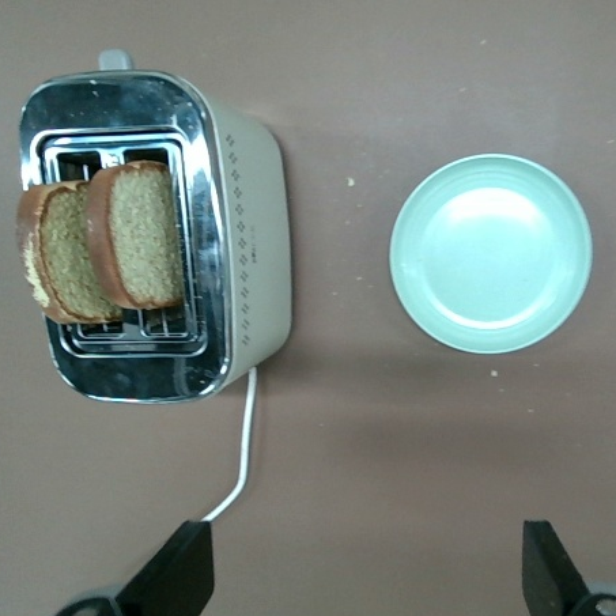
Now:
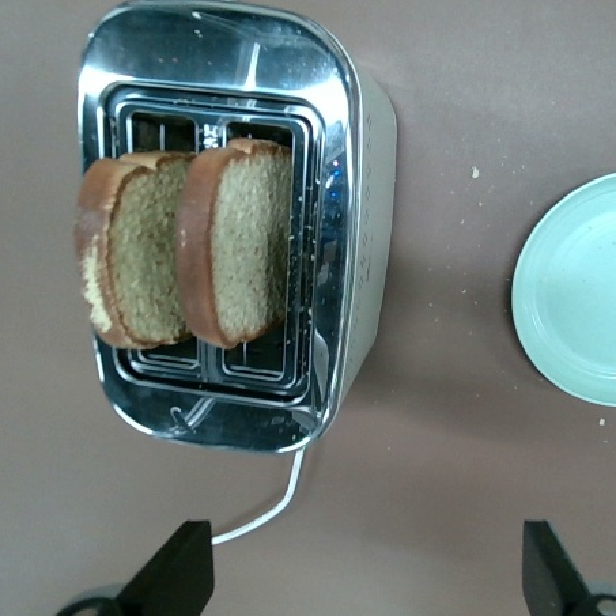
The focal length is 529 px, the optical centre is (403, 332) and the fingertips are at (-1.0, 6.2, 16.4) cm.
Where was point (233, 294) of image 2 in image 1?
[135, 267]
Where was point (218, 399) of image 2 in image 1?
[140, 358]
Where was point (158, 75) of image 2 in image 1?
[71, 125]
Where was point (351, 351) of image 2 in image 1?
[245, 314]
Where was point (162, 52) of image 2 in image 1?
[72, 109]
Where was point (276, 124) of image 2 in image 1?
[157, 148]
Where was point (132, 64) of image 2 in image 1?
[53, 120]
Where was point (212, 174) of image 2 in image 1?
[106, 180]
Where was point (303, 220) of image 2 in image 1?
[186, 213]
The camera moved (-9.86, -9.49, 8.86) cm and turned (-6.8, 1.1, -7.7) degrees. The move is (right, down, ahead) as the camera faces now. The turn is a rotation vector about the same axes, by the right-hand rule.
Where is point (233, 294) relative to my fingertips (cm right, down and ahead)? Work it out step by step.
Same point in image 1: (135, 267)
Lens distortion: small
With the camera's turn undone = (135, 267) rotated by (6.8, -1.1, 7.7) degrees = (131, 163)
Shift in y = 163 − 294 = -131 px
Pixels from centre = 163 − 332 = -169 px
Depth = (focal length × move down − pixels from centre × move ahead) / shift = (529 × (-9.49) − (-169) × 8.86) / (-131) = (-5020.21 − (-1497.34)) / (-131) = -3522.87 / (-131) = 26.9 cm
Right of the camera = (x − centre x) × depth / focal length = (233 − 403) × 26.9 / 529 = -8.6 cm
Down from the camera = (y − centre y) × depth / focal length = (294 − 332) × 26.9 / 529 = -1.9 cm
From the fingertips = (right, down, depth) − fingertips = (-8.6, -1.9, 26.9) − (-1.0, 6.2, 16.4) = (-7.6, -8.1, 10.5) cm
Between the fingers? no
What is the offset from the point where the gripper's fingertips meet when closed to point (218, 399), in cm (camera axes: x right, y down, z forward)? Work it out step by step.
Same point in image 1: (140, 358)
Lens distortion: small
With the camera's turn undone = (140, 358) rotated by (6.8, -1.1, 7.7) degrees = (129, 259)
Shift in y = 259 − 399 = -140 px
Pixels from centre = 259 − 332 = -73 px
Depth = (focal length × move down − pixels from centre × move ahead) / shift = (529 × (-9.49) − (-73) × 8.86) / (-140) = (-5020.21 − (-646.78)) / (-140) = -4373.43 / (-140) = 31.2 cm
Right of the camera = (x − centre x) × depth / focal length = (218 − 403) × 31.2 / 529 = -10.9 cm
Down from the camera = (y − centre y) × depth / focal length = (399 − 332) × 31.2 / 529 = 4.0 cm
From the fingertips = (right, down, depth) − fingertips = (-10.9, 4.0, 31.2) − (-1.0, 6.2, 16.4) = (-9.9, -2.2, 14.8) cm
Between the fingers? no
